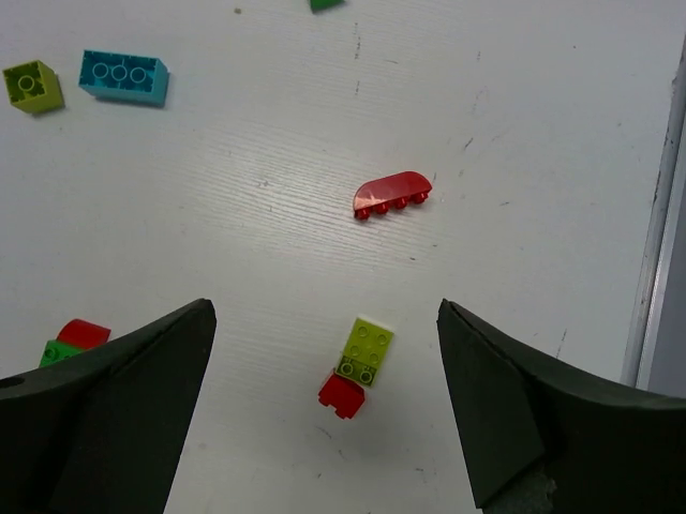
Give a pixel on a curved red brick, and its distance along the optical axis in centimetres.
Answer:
column 391, row 192, 32.8 centimetres
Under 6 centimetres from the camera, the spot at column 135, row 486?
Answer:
no
